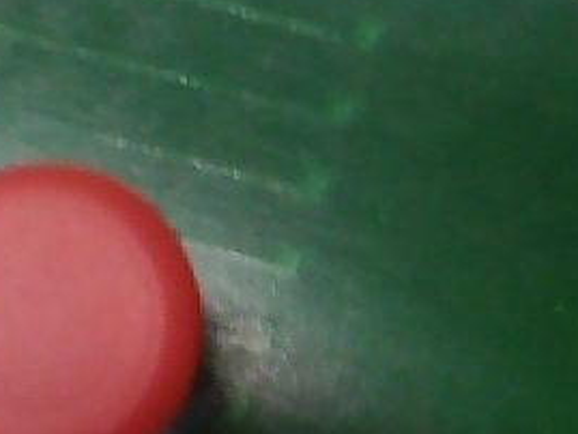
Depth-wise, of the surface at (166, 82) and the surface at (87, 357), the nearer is the surface at (87, 357).
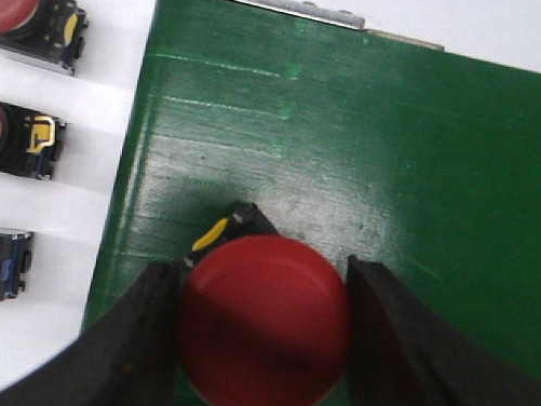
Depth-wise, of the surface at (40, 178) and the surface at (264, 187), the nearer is the surface at (264, 187).
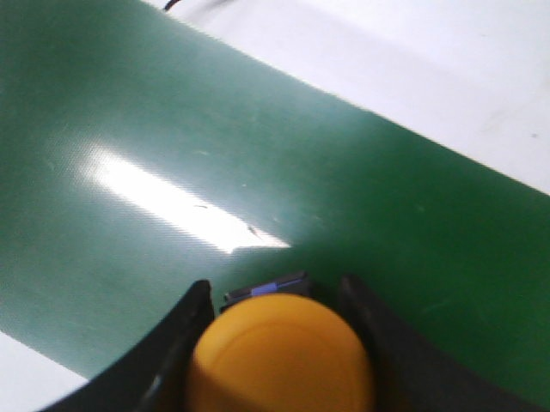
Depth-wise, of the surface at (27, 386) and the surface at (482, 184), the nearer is the surface at (482, 184).
